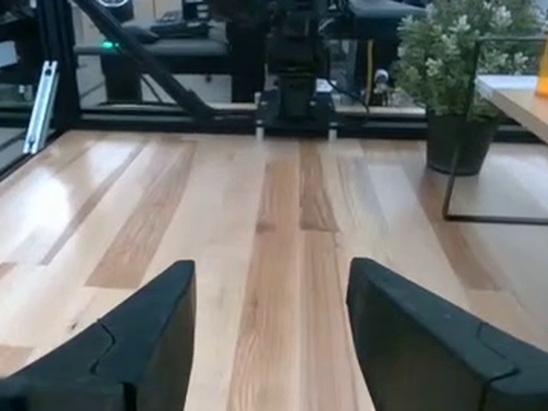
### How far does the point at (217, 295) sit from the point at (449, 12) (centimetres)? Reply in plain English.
Roughly 39.8 cm.

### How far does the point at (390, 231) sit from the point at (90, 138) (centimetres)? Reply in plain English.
Roughly 47.8 cm.

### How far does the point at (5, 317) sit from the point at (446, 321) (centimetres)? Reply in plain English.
Roughly 37.0 cm.

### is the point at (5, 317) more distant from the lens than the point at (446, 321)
yes

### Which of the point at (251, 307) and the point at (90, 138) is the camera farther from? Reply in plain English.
The more distant is the point at (90, 138).

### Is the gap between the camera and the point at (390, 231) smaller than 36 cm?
no

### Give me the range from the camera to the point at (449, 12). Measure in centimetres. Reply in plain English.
Maybe 55.0 cm.

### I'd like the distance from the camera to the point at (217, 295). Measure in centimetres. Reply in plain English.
Estimated at 39.6 cm.

